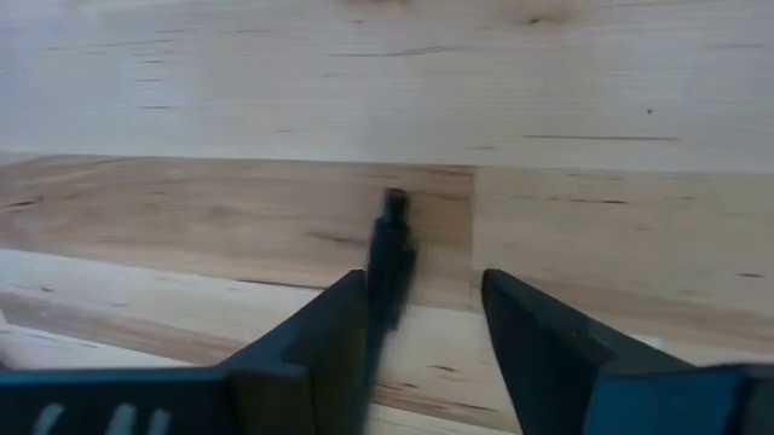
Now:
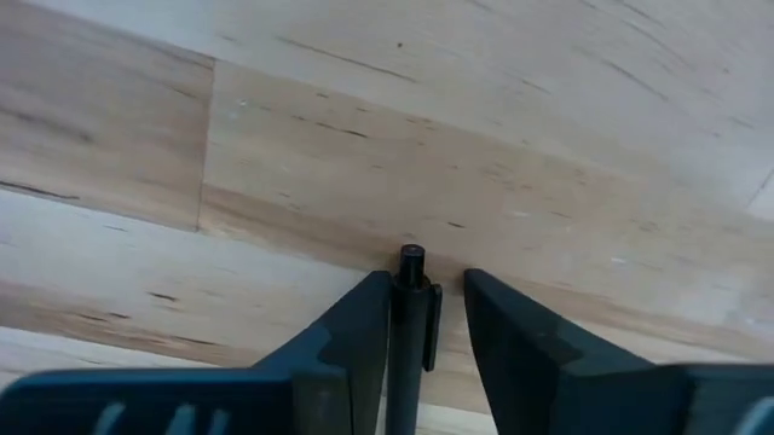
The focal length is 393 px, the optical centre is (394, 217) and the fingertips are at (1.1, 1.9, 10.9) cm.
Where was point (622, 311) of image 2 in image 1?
out of view
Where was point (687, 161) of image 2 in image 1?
out of view
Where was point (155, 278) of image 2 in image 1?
[439, 353]
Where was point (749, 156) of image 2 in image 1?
out of view
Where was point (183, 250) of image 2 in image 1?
[459, 328]
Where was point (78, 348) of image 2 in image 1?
[381, 412]
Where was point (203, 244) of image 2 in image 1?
[475, 321]
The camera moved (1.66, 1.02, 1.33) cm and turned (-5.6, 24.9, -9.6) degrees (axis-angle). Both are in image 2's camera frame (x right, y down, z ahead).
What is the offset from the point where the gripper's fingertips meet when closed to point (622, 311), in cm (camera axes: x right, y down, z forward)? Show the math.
Match in image 1: out of view, so can't triangulate
Depth by eye ≈ 10.9 cm
Right of the camera = (x − centre x) × depth ÷ focal length = (622 − 394) × 10.9 ÷ 393 = 6.3 cm
Down from the camera = (y − centre y) × depth ÷ focal length = (311 − 217) × 10.9 ÷ 393 = 2.6 cm
Offset = (right, down, depth) − fingertips = (6.3, 2.6, 10.9) − (1.1, 1.9, 10.9) = (5.2, 0.7, 0.0) cm
Between the fingers? no
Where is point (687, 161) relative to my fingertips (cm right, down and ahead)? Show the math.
Match in image 1: out of view, so can't triangulate
Depth by eye ≈ 9.2 cm
Right of the camera = (x − centre x) × depth ÷ focal length = (687 − 394) × 9.2 ÷ 393 = 6.9 cm
Down from the camera = (y − centre y) × depth ÷ focal length = (161 − 217) × 9.2 ÷ 393 = -1.3 cm
Offset = (right, down, depth) − fingertips = (6.9, -1.3, 9.2) − (1.1, 1.9, 10.9) = (5.8, -3.2, -1.7) cm
Between the fingers? no
